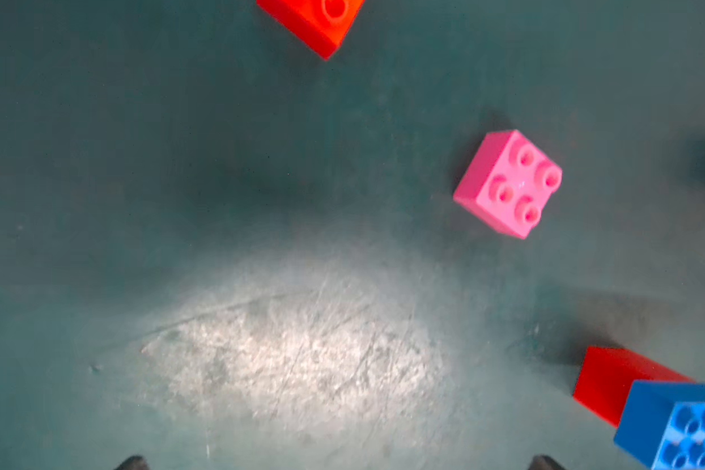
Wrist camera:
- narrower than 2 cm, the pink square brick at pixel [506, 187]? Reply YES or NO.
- NO
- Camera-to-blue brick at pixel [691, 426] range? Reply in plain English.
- Looks like 16.3 cm.
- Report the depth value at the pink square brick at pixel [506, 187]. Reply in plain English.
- Around 15.8 cm.
